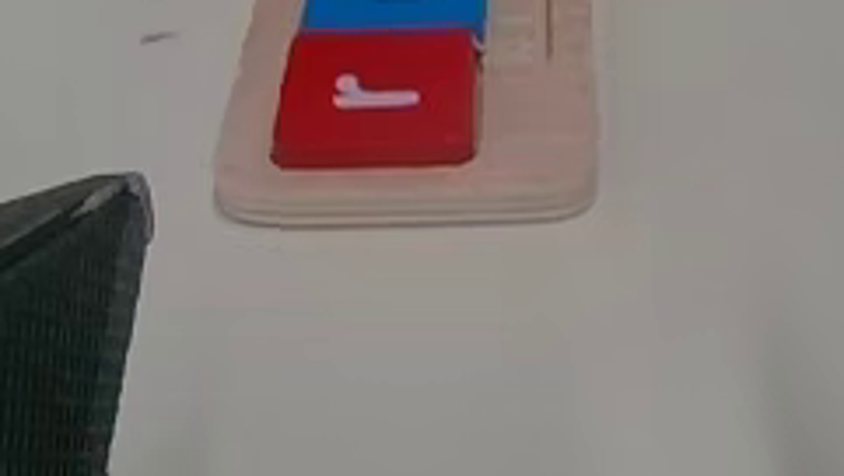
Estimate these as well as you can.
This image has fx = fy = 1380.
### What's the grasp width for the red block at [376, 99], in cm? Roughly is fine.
3 cm

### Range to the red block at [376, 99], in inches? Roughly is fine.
9 in

